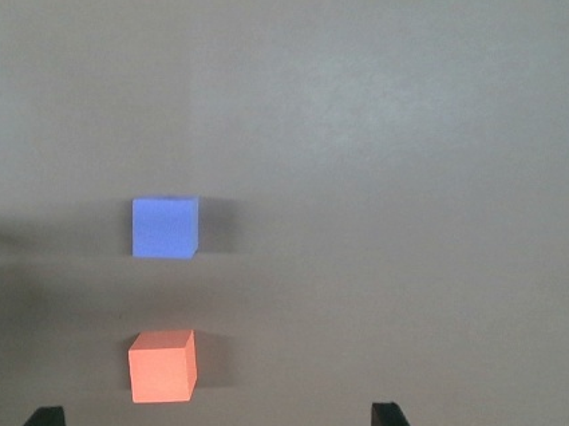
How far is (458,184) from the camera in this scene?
586 mm

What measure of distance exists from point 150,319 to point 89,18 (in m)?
0.34

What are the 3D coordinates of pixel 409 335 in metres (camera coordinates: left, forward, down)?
(-0.144, 0.609, 0.143)

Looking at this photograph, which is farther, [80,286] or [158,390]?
[80,286]

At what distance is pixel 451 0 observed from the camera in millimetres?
558

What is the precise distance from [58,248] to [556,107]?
57.5 centimetres

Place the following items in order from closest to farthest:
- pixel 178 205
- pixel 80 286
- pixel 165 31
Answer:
pixel 178 205 → pixel 165 31 → pixel 80 286

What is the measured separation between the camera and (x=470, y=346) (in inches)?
24.13

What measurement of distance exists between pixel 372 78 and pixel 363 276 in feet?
0.72

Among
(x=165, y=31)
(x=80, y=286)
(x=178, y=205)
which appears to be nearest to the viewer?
(x=178, y=205)

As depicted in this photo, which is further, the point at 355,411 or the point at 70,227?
the point at 355,411

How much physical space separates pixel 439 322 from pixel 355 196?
17.8cm

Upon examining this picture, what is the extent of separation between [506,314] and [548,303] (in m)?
0.05

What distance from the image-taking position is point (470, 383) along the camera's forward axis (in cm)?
62.0

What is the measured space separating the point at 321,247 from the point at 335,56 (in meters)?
0.21

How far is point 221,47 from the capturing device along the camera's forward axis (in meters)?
0.56

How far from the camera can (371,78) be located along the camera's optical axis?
1.857 feet

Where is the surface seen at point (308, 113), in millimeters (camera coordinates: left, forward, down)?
(-25, 569, -108)

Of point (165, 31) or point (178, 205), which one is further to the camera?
point (165, 31)

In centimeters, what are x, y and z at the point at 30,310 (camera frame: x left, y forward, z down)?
(30.0, 59.0, 11.4)

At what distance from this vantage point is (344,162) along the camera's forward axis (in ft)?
1.90

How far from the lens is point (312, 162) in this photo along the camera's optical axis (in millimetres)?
577

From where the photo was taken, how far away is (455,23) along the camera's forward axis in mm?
561
